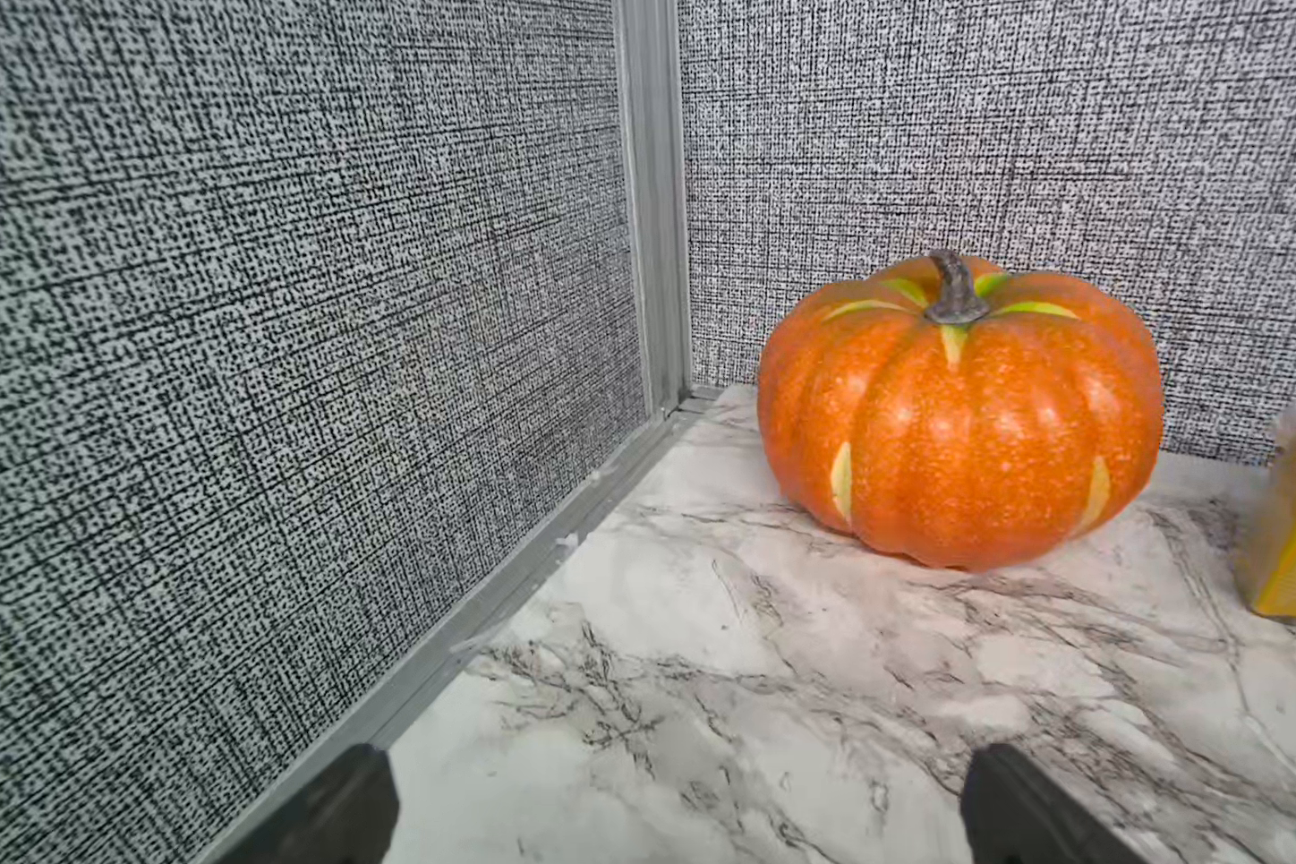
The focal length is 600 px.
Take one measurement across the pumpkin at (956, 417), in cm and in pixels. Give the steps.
Real size ≈ 18.5 cm
Edges: (925, 566), (990, 262)
Apparent size = √((990 - 925)² + (566 - 262)²) = 311 px
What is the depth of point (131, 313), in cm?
22.7
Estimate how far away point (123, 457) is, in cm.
23.1
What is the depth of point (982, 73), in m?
0.421
